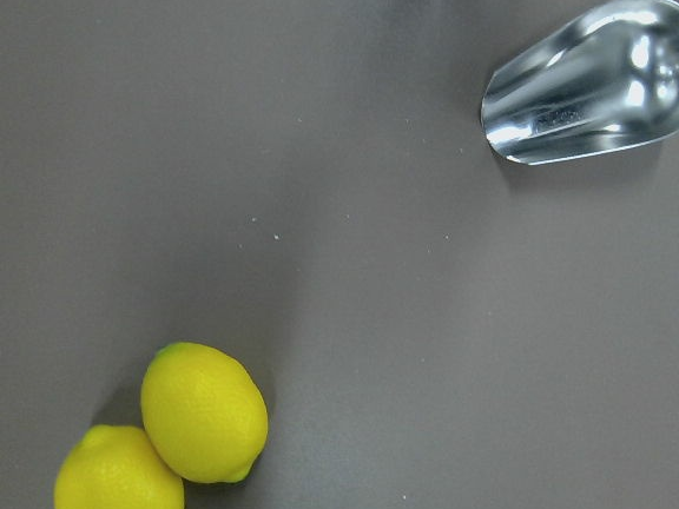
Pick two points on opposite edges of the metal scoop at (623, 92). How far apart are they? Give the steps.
Actual span ≈ 9.9 cm
Edges: (601, 5), (637, 147)
Span in the image = √((637 − 601)² + (147 − 5)²) = 146 px
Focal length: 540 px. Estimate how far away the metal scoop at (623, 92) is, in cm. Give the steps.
Distance from the camera = focal length × actual span / span in the image = 540 × 9.9 / 146 = 36.6 cm
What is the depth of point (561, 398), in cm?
39.1
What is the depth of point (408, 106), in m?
0.389
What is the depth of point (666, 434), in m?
0.395
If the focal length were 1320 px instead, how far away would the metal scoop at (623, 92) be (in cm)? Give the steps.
Distance from the camera = focal length × actual span / span in the image = 1320 × 9.9 / 146 = 89.5 cm
